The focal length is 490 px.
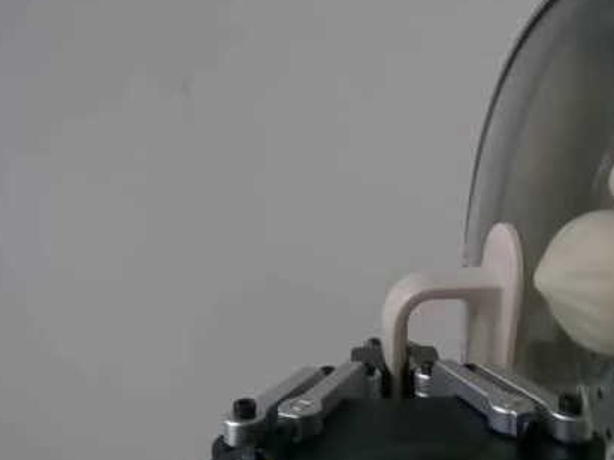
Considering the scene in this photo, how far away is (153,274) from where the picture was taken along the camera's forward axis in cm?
50.8

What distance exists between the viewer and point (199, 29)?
470mm

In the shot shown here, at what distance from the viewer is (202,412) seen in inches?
20.83

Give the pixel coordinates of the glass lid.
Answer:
[541, 121]

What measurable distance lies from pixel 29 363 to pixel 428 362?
47.5 cm

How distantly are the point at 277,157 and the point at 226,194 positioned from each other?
0.062 metres

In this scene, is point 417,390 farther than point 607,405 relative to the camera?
No

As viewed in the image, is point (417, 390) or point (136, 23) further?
point (136, 23)

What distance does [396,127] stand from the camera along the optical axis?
473 mm

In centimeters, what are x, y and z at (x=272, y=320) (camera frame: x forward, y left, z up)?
(50.9, 3.4, -9.2)

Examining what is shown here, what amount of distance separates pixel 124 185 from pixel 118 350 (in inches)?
6.60

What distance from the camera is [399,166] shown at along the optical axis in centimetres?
47.8

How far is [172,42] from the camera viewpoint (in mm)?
474

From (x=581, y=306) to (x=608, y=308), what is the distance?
0.54 inches

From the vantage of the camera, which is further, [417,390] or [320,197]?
[320,197]

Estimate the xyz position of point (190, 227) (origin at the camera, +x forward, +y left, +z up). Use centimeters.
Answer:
(49.9, 11.2, 0.2)

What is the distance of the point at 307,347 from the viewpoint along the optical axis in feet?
1.678

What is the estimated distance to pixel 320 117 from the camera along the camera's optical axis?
475 millimetres
